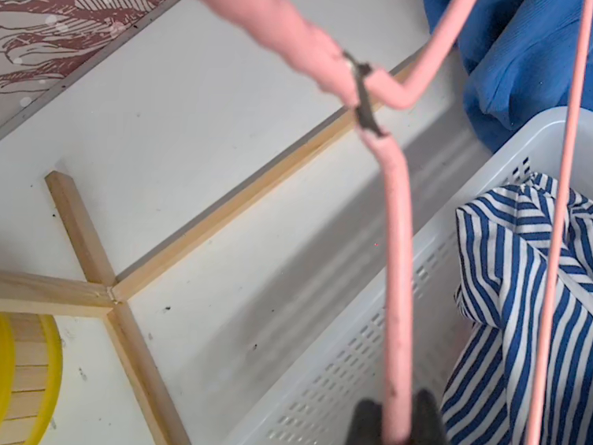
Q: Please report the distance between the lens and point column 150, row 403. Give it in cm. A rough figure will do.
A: Somewhere near 47 cm.
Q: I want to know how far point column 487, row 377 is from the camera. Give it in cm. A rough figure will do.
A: It's about 34 cm away.
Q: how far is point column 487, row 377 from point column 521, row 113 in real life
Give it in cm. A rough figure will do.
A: My estimate is 18 cm.
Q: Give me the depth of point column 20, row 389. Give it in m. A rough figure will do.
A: Roughly 0.49 m from the viewpoint.
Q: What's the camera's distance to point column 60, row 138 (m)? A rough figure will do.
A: I'd say 0.59 m.
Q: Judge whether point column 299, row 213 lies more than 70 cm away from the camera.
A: no
